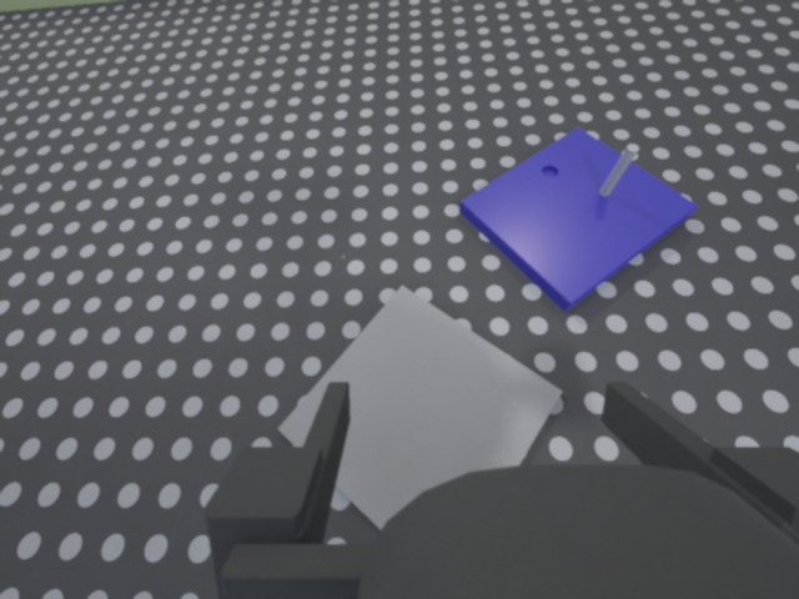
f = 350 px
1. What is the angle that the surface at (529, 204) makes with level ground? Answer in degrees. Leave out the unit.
0
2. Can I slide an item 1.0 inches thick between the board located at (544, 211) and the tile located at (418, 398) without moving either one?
yes
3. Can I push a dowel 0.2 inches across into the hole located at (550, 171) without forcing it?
yes
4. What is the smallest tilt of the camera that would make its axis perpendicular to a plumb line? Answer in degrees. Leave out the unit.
64
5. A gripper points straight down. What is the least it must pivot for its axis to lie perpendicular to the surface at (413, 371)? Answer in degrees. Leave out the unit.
0
